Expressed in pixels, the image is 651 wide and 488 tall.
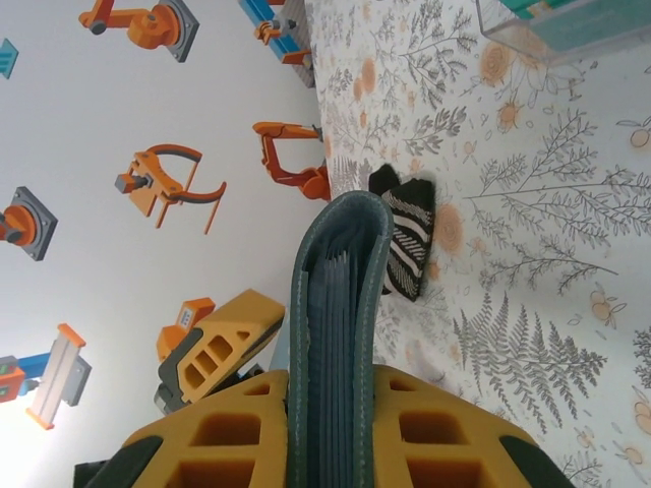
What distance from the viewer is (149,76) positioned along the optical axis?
2.266ft

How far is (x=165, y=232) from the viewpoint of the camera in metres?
0.72

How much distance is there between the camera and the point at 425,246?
1.293 feet

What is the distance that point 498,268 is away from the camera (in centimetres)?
30.2

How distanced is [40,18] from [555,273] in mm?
812

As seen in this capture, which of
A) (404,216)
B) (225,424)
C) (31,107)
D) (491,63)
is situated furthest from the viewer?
(31,107)

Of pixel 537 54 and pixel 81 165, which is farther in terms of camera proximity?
pixel 81 165

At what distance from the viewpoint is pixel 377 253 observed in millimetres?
80

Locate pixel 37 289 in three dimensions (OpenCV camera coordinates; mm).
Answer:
(-494, 79, 677)

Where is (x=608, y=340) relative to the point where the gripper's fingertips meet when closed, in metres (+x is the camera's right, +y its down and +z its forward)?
(0.156, 0.020, 0.127)

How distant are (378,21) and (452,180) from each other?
0.670 feet

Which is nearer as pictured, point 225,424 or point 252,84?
point 225,424

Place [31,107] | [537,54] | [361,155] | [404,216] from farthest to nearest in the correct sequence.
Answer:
[31,107] > [361,155] > [404,216] > [537,54]

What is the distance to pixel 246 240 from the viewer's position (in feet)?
2.50

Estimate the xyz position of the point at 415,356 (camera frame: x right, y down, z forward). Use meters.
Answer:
(0.106, 0.135, 0.476)

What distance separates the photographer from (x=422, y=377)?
1.532 feet

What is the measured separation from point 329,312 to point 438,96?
31.0cm

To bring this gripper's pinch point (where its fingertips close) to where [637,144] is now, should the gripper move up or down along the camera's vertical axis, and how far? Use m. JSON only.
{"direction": "up", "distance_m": 0.081}

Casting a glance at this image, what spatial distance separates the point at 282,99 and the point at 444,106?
0.49 m

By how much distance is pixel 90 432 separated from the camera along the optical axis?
28.51 inches

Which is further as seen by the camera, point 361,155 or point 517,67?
point 361,155

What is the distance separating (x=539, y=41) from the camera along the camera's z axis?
0.23m

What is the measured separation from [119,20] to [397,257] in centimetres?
62.0

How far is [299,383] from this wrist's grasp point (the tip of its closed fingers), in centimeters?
2.3

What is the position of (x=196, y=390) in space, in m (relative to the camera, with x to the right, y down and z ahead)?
(-0.060, 0.069, 0.185)

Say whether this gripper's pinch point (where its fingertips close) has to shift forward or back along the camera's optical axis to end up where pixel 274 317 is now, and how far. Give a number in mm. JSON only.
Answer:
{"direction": "forward", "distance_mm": 80}

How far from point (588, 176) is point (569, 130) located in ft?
0.09
